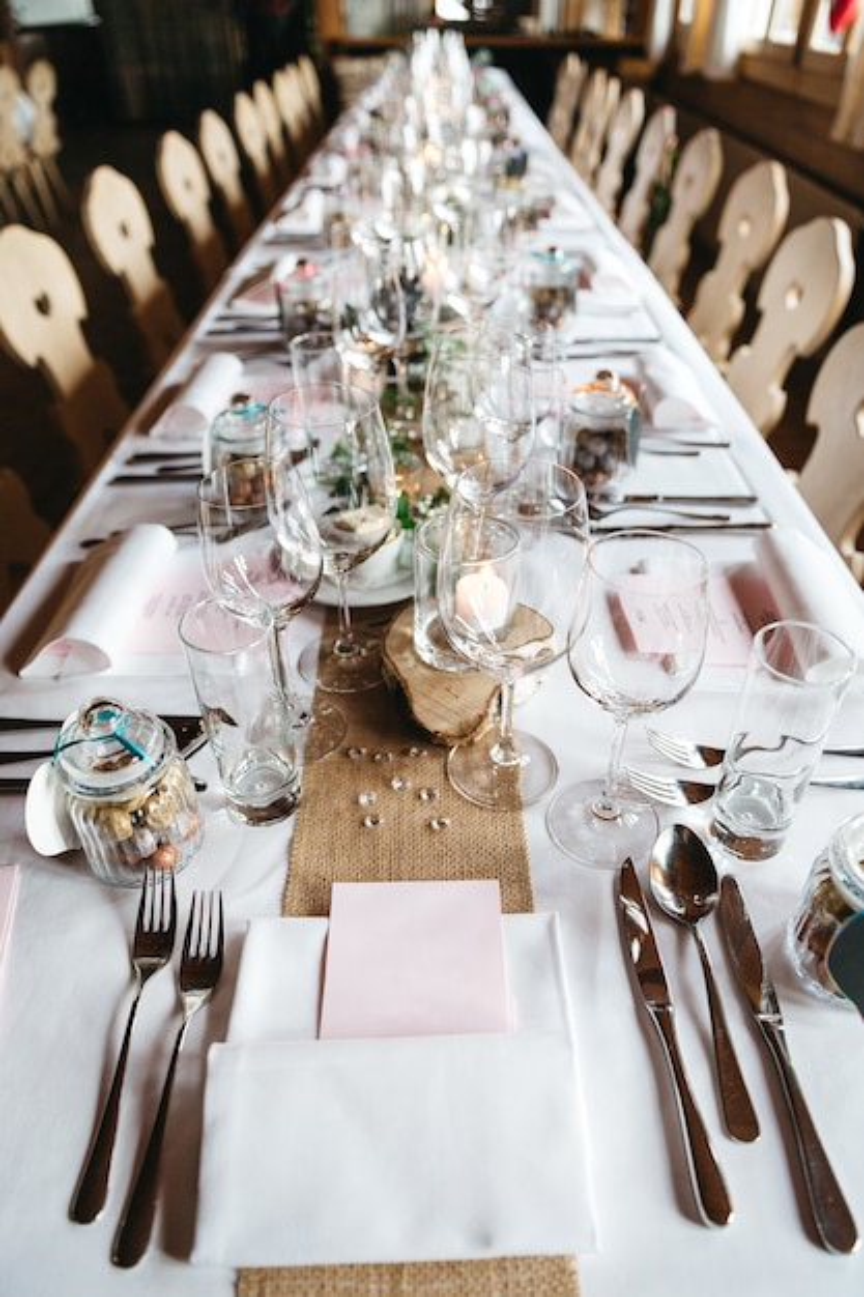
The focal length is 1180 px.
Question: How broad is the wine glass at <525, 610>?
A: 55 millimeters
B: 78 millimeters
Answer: B: 78 millimeters

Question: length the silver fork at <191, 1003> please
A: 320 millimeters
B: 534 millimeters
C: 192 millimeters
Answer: C: 192 millimeters

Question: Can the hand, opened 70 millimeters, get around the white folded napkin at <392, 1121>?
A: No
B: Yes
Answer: A: No

